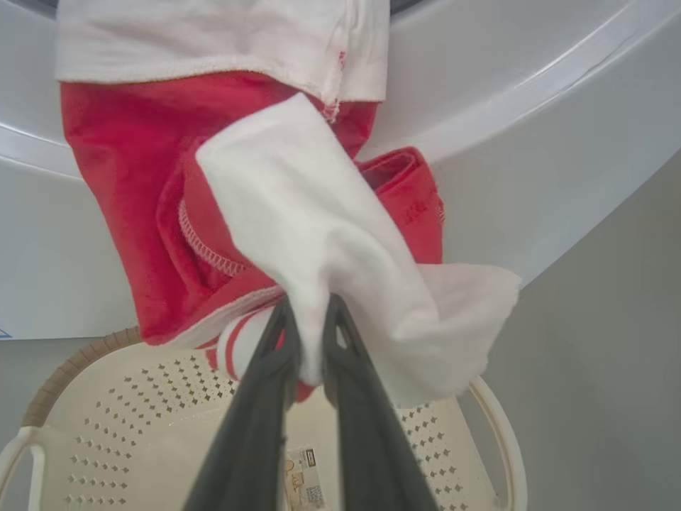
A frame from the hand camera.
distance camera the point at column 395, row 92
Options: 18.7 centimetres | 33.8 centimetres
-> 18.7 centimetres
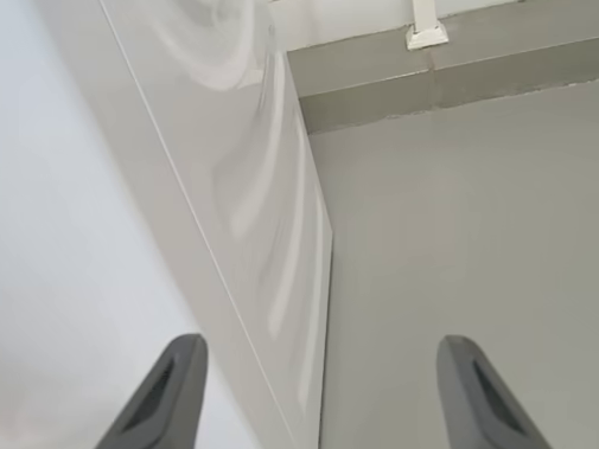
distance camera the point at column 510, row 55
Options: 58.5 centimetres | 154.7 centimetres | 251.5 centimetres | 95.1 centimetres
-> 95.1 centimetres
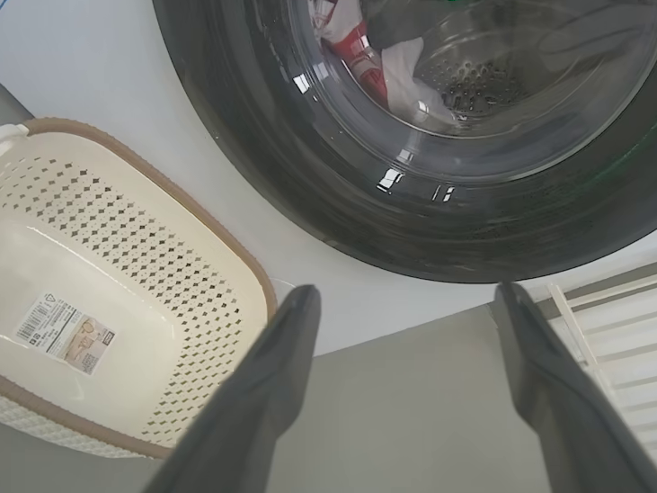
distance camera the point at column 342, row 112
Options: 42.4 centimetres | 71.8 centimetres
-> 42.4 centimetres
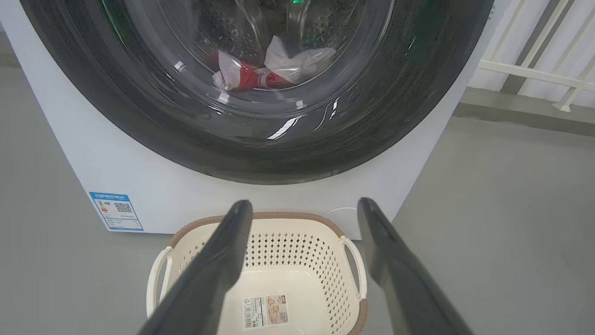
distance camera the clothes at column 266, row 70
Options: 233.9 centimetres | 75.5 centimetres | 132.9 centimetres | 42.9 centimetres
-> 42.9 centimetres
